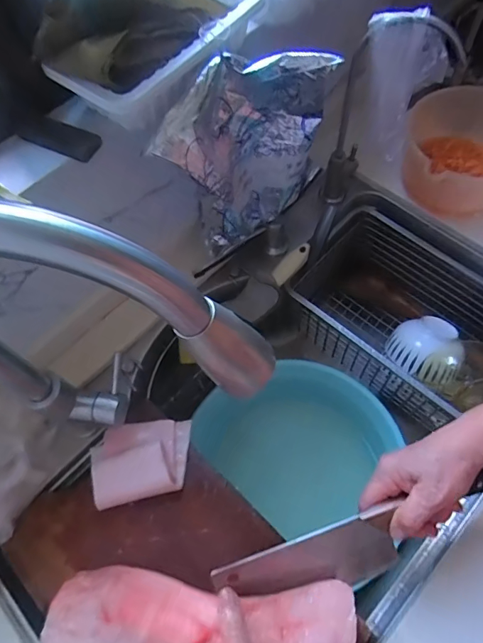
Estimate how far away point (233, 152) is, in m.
0.482
